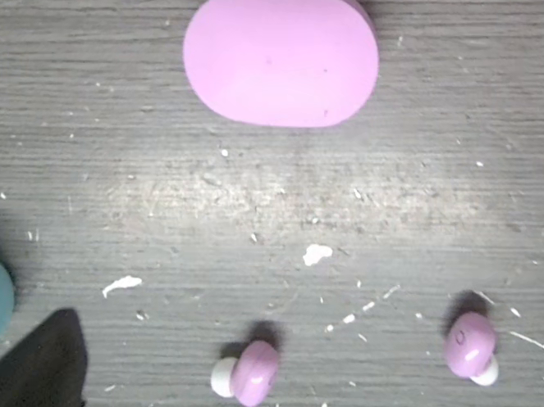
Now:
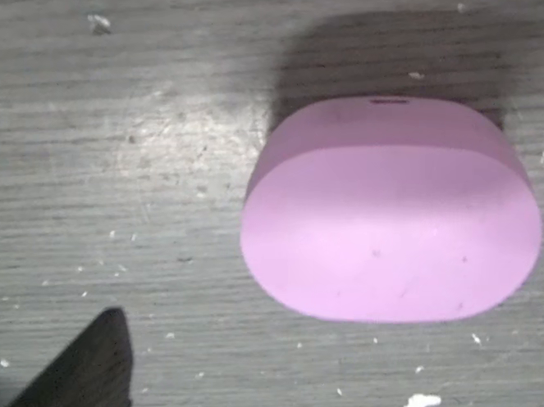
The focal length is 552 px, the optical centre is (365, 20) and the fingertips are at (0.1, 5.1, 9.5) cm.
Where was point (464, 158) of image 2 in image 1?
[328, 0]
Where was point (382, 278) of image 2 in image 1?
[273, 82]
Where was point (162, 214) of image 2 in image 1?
[134, 71]
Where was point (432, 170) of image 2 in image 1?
[306, 5]
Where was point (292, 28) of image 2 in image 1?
out of view
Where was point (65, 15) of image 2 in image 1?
out of view
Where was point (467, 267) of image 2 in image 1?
[328, 77]
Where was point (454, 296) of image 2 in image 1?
[322, 103]
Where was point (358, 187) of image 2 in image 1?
[258, 12]
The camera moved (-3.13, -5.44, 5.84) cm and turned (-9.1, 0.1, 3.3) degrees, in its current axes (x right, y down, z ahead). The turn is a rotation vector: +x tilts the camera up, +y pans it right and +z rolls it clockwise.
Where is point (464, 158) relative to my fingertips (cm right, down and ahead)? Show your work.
In image 1: (328, 0)
Lens distortion: small
Corrected for the turn = (328, 0) rotated by (9.1, -0.1, -3.3) degrees = (323, -87)
Shift in y = -87 − 158 = -245 px
Pixels from centre = -87 − 20 = -107 px
Depth = (focal length × move down − pixels from centre × move ahead) ÷ shift = (552 × (-5.44) − (-107) × 5.84) ÷ (-245) = (-3002.88 − (-624.88)) ÷ (-245) = -2378 ÷ (-245) = 9.7 cm
Right of the camera = (x − centre x) × depth ÷ focal length = (464 − 365) × 9.7 ÷ 552 = 1.7 cm
Down from the camera = (y − centre y) × depth ÷ focal length = (158 − 20) × 9.7 ÷ 552 = 2.4 cm
Offset = (right, down, depth) − fingertips = (1.7, 2.4, 9.7) − (0.1, 5.1, 9.5) = (1.6, -2.7, 0.2) cm
If I closed now, would that point be between the fingertips? no
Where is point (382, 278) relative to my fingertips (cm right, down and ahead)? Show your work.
In image 1: (273, 82)
Lens distortion: small
Corrected for the turn = (273, 82) rotated by (9.1, -0.1, -3.3) degrees = (274, -1)
Shift in y = -1 − 278 = -279 px
Pixels from centre = -1 − 20 = -21 px
Depth = (focal length × move down − pixels from centre × move ahead) ÷ shift = (552 × (-5.44) − (-21) × 5.84) ÷ (-279) = (-3002.88 − (-122.64)) ÷ (-279) = -2880.24 ÷ (-279) = 10.3 cm
Right of the camera ≈ 0.3 cm
Down from the camera ≈ 4.5 cm
Offset = (right, down, depth) − fingertips = (0.3, 4.5, 10.3) − (0.1, 5.1, 9.5) = (0.2, -0.6, 0.8) cm
If I closed now, would that point be between the fingertips? maybe
